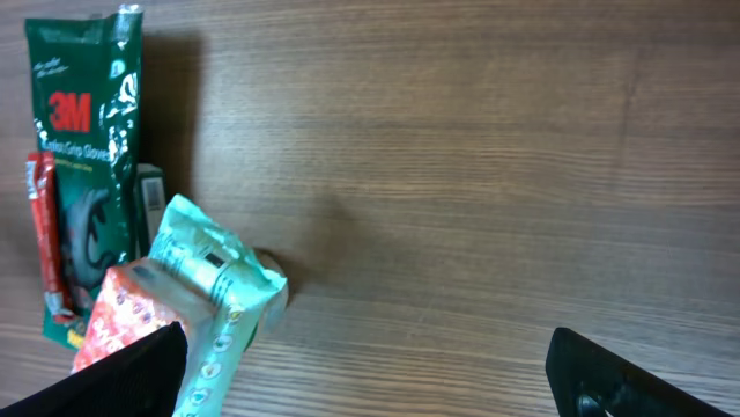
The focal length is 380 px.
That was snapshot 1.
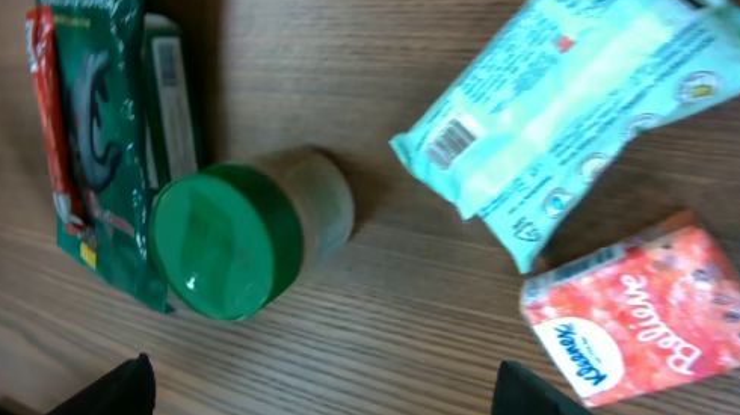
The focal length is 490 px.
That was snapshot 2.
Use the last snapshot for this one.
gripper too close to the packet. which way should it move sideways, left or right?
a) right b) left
b
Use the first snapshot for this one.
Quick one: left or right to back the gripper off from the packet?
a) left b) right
b
